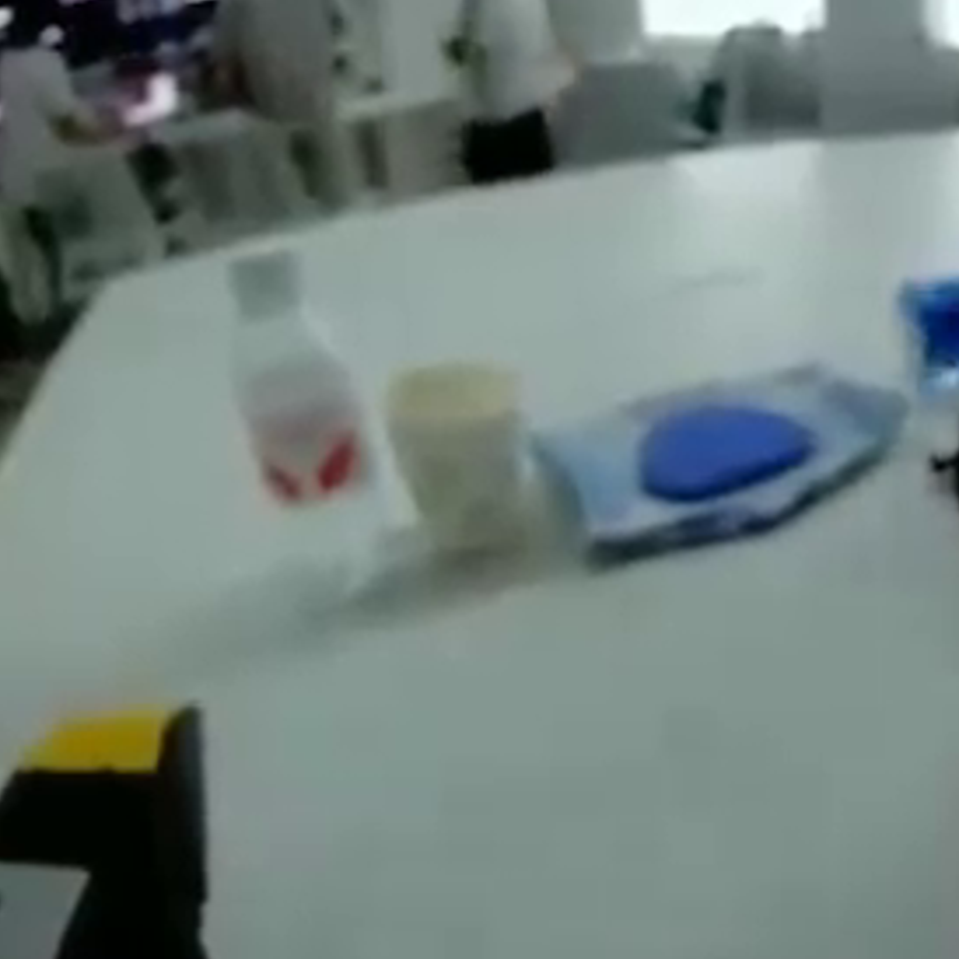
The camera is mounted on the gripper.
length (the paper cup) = 9.6 centimetres.
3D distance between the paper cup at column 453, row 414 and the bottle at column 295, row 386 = 7.5 centimetres.
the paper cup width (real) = 6.1 centimetres.
